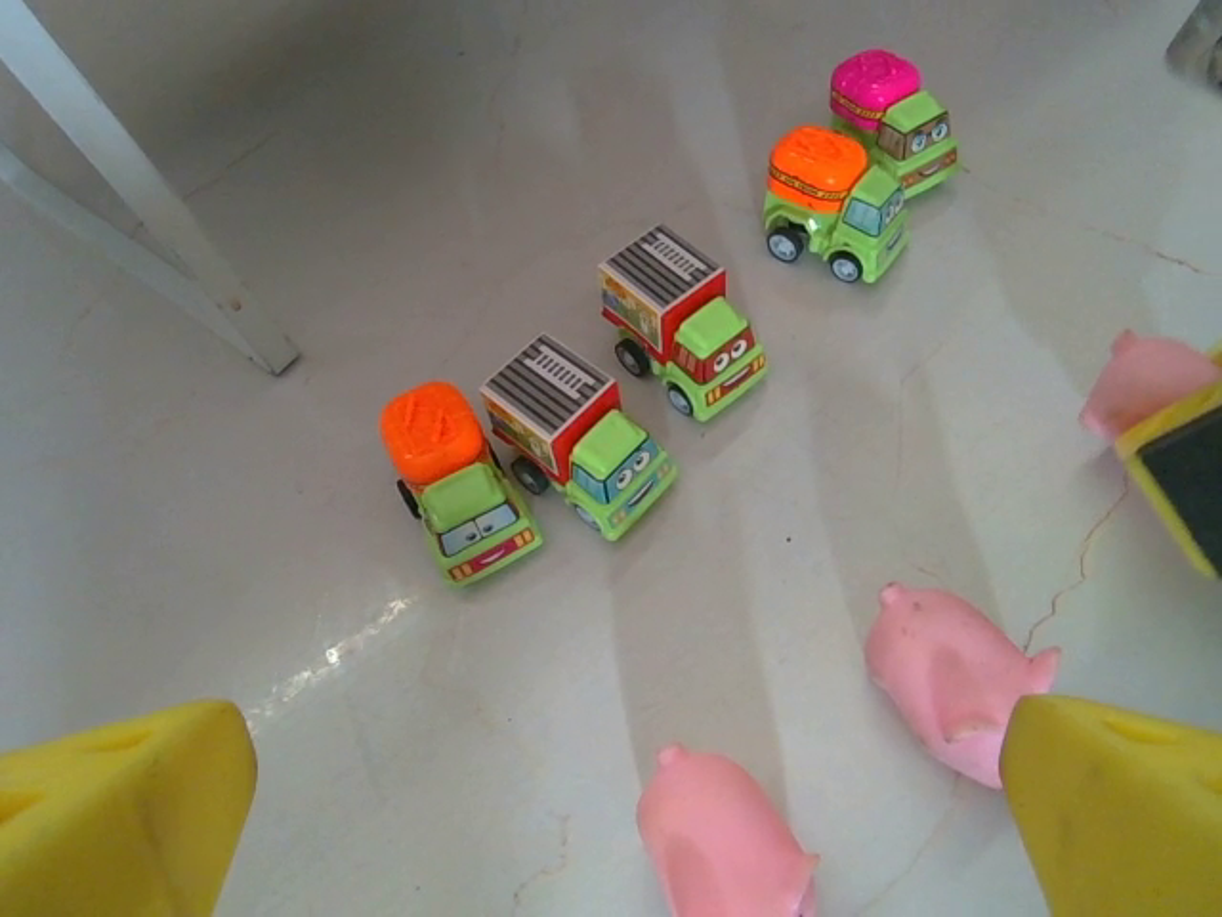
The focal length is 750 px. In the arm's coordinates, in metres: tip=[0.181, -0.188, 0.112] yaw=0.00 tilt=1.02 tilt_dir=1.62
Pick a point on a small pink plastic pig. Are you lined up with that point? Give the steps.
Small pink plastic pig: at (728, 858)
Spot straight below the gripper: (655, 818)
Gap right in the picture: about 0.014 m
Gap up in the picture: about -0.008 m
Picture right, in the arm's axes = (cos(yaw), sin(yaw)) = (cos(0.00), sin(0.00)) = (1.000, 0.000)
Picture up, in the arm's axes = (-sin(yaw), cos(yaw)) = (0.000, 1.000)
Move = gap right * picture right + gap up * picture up = 0.014 * (1.000, 0.000) + (-0.008) * (0.000, 1.000) = (0.014, -0.008) m
New position = tip + move = (0.181, -0.188) + (0.014, -0.008) = (0.195, -0.196) m
Distance to move = sqrt(0.014^2 + (-0.008)^2) = 0.016 m
Lined up (within 0.02 m)? 0.016 < 0.02, so yes
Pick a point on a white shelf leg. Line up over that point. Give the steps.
White shelf leg: at (214, 297)
Spot straight below the gripper: (655, 818)
Gap right in the picture: about -0.128 m
Gap up in the picture: about 0.143 m
Picture right, in the arm's axes = (cos(yaw), sin(yaw)) = (cos(0.00), sin(0.00)) = (1.000, 0.000)
Picture up, in the arm's axes = (-sin(yaw), cos(yaw)) = (0.000, 1.000)
Move = gap right * picture right + gap up * picture up = -0.128 * (1.000, 0.000) + 0.143 * (0.000, 1.000) = (-0.128, 0.143) m
New position = tip + move = (0.181, -0.188) + (-0.128, 0.143) = (0.053, -0.045) m
Distance to move = sqrt((-0.128)^2 + 0.143^2) = 0.192 m
Lined up before moving (within 0.02 m)? 0.192 >= 0.02, so no
